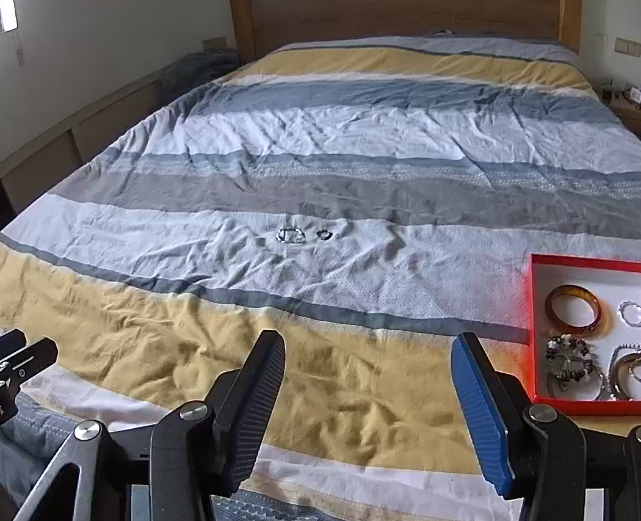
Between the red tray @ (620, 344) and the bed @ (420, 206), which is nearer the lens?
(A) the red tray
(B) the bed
A
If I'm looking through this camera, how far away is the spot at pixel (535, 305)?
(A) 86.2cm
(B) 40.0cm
B
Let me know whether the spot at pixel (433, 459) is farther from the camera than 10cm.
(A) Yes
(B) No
A
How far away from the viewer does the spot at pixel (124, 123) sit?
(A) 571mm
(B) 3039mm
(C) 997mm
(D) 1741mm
D
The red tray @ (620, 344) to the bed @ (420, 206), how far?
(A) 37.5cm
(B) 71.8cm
A
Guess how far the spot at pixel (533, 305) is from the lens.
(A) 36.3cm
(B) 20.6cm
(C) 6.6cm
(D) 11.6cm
A
